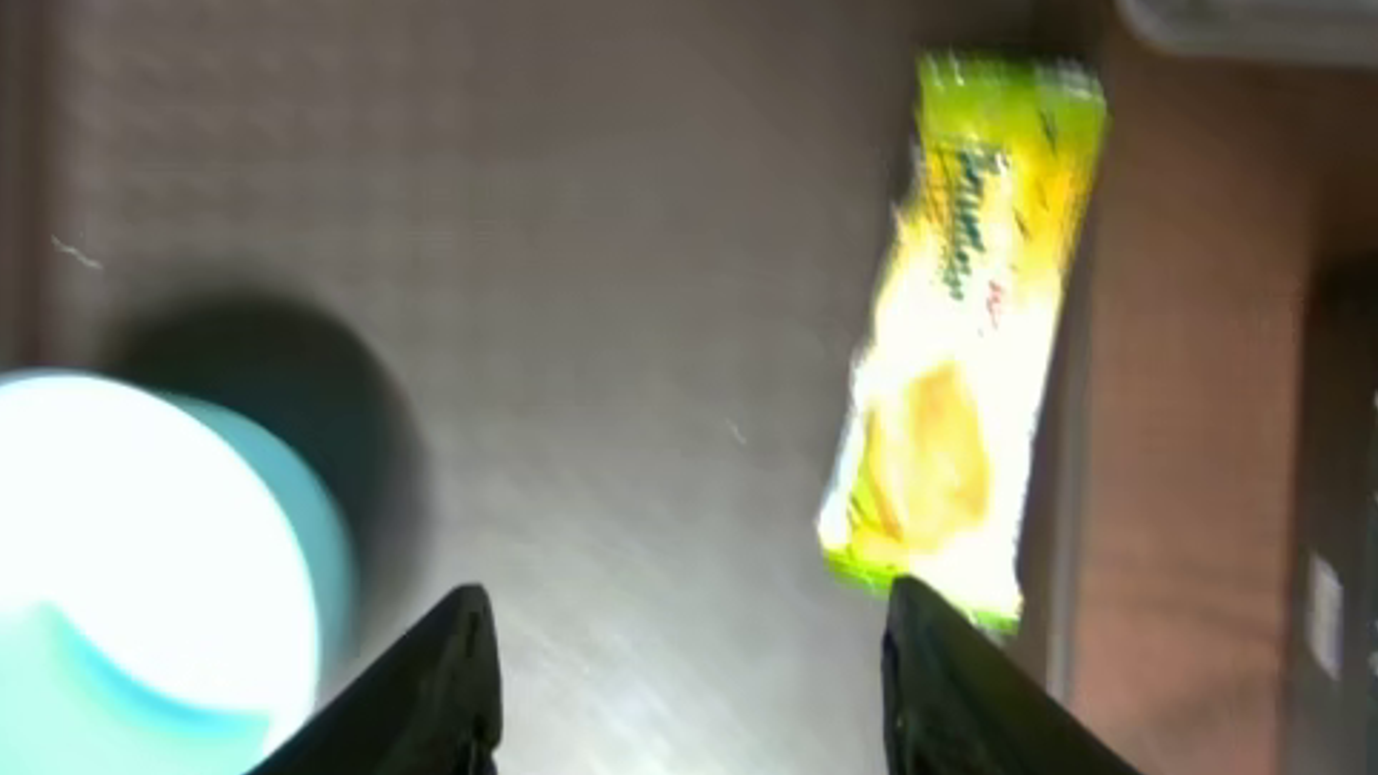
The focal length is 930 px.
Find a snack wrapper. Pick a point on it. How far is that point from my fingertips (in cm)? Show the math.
Where the fingertips would meet: pixel (669, 662), depth ≈ 9.5 cm
Snack wrapper: pixel (950, 370), depth ≈ 22.8 cm
Ahead = object depth - fingertip depth = 22.8 - 9.5 = 13.3 cm
Right of the fingertips ≈ 6.9 cm
Down from the fingertips ≈ -2.3 cm
Total distance = √(ahead² + right² + down²) = √(13.3² + 6.9² + (-2.3)²) = 15.2 cm
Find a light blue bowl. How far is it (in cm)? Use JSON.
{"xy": [92, 579], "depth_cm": 27.1}
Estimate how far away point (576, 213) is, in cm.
25.4
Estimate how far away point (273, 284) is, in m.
0.265
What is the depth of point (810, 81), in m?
0.246
